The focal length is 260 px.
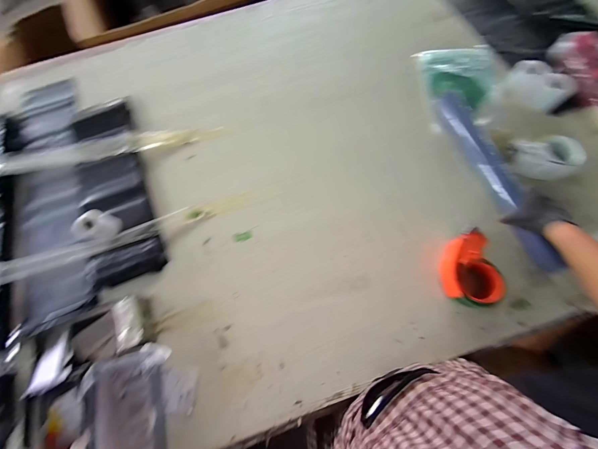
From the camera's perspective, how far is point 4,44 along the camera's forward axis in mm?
1215

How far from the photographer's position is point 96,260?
0.580 m

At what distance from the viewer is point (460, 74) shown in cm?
66.3

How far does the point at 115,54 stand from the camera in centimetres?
80.8

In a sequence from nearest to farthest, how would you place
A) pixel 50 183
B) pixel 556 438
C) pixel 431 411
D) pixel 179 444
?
pixel 556 438 < pixel 431 411 < pixel 179 444 < pixel 50 183

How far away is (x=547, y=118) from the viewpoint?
66.8cm

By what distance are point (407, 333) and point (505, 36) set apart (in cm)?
88.4

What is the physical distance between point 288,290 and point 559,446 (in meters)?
0.425

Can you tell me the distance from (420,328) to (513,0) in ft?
3.310

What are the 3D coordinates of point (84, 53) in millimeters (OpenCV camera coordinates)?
(-655, -522, 782)

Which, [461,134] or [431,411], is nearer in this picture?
[431,411]

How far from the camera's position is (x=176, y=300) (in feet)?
1.858

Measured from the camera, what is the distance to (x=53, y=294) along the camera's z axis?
0.590 m

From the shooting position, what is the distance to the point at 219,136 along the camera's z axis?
702 mm

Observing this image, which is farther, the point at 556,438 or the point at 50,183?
the point at 50,183

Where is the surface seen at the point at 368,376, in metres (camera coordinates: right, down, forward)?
(0.133, 0.291, 0.490)

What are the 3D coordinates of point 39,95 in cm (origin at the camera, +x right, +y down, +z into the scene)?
(-74.5, -36.9, 73.4)

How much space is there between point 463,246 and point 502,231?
0.128 metres

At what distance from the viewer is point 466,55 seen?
0.669m

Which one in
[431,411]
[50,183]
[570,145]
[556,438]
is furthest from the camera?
[50,183]

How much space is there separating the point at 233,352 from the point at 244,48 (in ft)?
3.082

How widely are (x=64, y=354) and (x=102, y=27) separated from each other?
3.874 ft

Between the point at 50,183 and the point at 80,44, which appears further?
the point at 80,44
